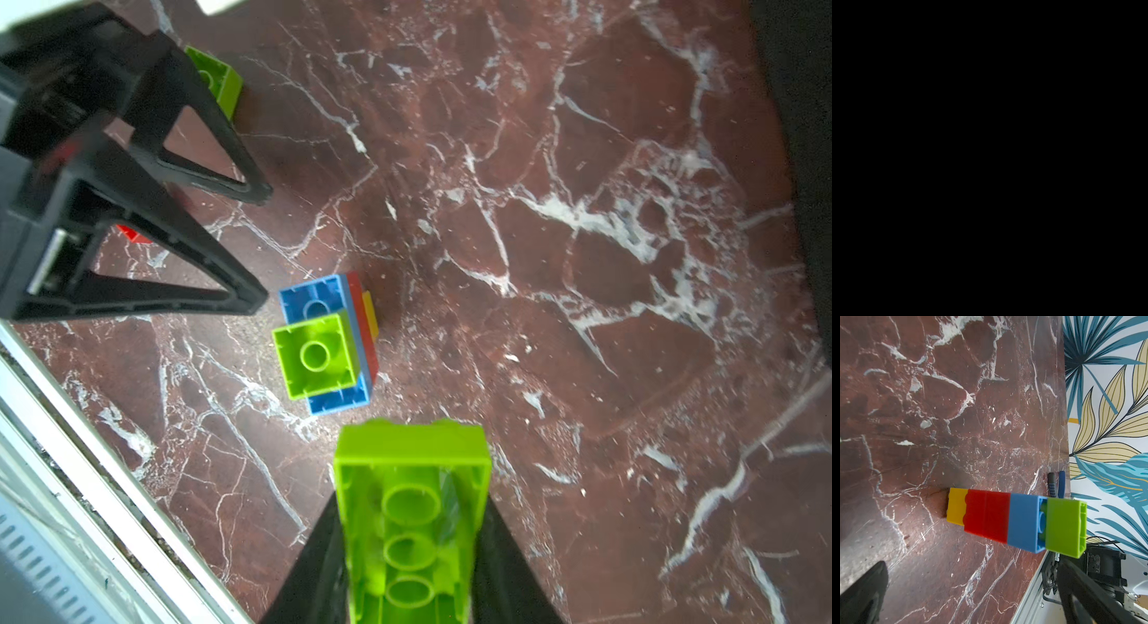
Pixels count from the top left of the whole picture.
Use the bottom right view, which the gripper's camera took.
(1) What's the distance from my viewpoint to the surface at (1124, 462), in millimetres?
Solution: 650 mm
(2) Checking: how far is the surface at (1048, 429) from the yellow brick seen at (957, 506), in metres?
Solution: 0.38 m
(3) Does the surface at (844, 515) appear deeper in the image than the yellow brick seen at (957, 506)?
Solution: no
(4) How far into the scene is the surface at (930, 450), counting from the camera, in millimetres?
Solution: 158 mm
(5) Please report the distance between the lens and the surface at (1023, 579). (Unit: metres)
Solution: 0.34 m
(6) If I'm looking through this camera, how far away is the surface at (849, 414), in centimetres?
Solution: 10 cm
